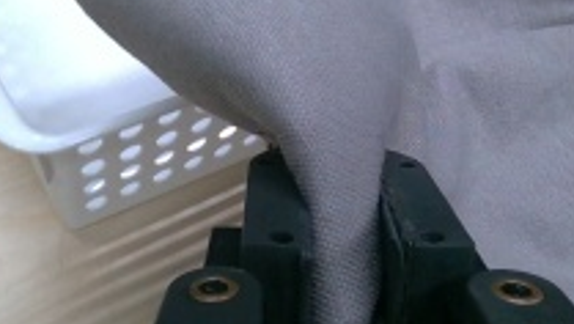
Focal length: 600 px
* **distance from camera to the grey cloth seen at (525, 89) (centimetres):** 15.9
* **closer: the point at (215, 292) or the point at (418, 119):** point at (215, 292)
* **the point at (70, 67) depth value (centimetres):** 30.1
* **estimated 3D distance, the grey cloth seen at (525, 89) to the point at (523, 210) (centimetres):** 3.3
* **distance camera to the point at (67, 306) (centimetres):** 24.2
